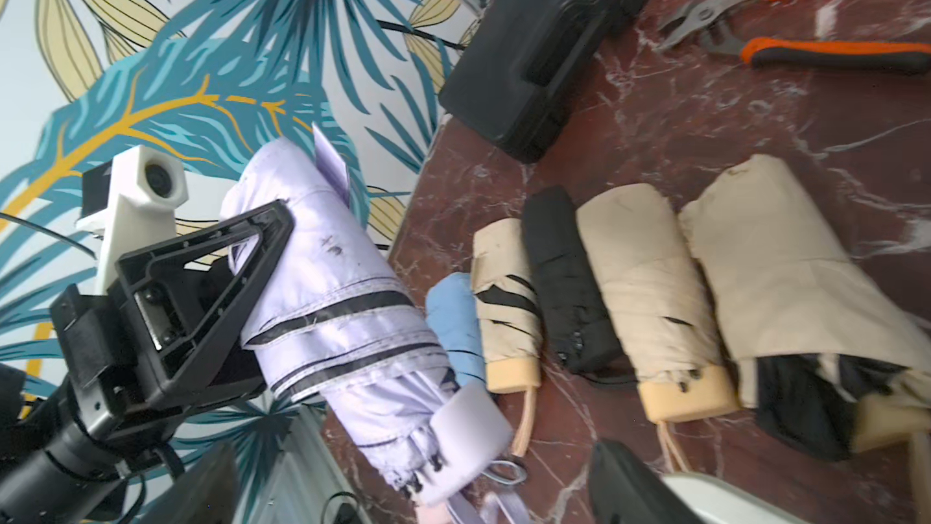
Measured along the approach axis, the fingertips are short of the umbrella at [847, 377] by 96 millimeters.
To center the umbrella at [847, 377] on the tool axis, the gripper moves 210 millimeters right and 74 millimeters down.
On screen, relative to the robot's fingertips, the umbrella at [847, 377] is higher.
